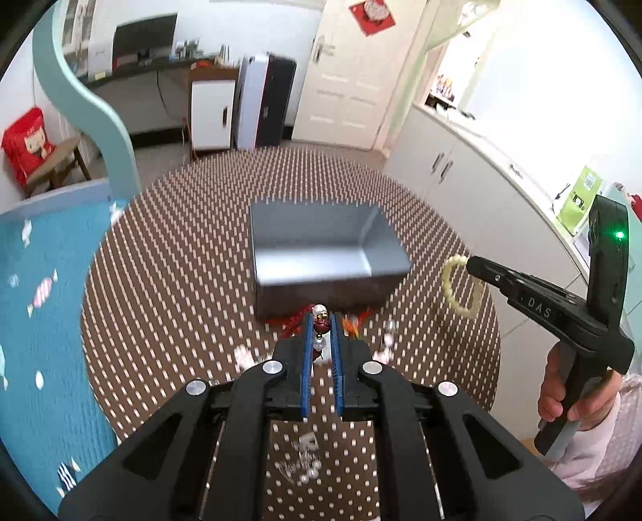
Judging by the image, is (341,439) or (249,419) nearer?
(249,419)

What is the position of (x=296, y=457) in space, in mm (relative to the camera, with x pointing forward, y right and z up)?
(150, -20, -160)

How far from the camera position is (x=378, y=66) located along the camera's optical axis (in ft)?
5.390

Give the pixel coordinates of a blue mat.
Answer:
(36,321)

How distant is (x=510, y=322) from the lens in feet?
2.392

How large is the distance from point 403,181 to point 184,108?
72.00 inches

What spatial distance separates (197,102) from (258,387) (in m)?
1.598

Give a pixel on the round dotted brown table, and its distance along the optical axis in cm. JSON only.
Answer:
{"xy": [181, 260], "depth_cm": 24.3}

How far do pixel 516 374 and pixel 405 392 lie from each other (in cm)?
105.7

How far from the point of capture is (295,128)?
199.4 cm

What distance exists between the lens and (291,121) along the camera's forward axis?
6.523ft

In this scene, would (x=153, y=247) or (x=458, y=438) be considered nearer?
(x=458, y=438)

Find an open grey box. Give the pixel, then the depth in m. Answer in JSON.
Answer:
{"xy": [321, 256], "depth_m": 0.291}

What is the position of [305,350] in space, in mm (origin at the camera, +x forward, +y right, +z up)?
(93, -6, -37)

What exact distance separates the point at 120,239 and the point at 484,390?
48.7 cm

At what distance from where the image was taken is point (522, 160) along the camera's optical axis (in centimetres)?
96.3

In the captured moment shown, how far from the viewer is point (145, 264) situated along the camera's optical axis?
22.3cm

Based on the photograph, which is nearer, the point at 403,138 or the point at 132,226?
the point at 132,226

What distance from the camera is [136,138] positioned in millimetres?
1530

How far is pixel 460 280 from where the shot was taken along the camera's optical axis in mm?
330
